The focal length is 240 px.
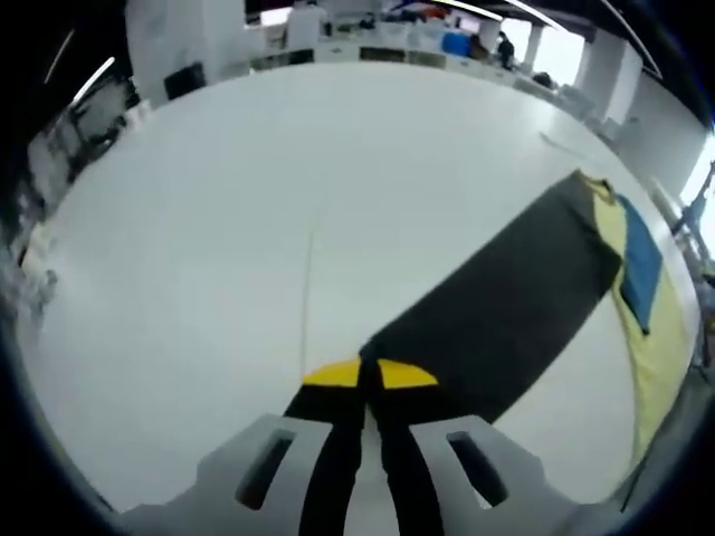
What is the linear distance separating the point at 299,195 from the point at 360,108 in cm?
23.0

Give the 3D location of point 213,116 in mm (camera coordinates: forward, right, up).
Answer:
(344, -316, 299)

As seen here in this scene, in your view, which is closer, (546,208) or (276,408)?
(276,408)

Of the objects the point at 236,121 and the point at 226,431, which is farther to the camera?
the point at 236,121

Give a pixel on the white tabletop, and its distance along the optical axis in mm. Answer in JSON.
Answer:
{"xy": [225, 223], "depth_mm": 181}

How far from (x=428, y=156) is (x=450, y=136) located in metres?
0.082

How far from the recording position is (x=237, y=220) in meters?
0.183

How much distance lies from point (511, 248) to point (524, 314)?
0.060 metres

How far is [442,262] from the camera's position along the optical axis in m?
0.167

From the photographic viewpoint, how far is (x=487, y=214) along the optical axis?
0.200 meters

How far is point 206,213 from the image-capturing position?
0.617 feet

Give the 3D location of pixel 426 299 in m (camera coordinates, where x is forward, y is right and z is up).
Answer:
(0.146, 0.037, -0.024)

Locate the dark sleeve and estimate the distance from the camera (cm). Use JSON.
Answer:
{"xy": [492, 318], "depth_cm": 13.9}

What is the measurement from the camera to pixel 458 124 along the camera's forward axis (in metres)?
0.317

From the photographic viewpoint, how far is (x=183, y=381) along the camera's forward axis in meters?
0.108

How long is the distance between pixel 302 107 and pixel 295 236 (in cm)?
29.1

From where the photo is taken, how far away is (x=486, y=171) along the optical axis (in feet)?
0.795

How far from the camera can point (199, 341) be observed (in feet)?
0.410

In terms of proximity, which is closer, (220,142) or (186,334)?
(186,334)
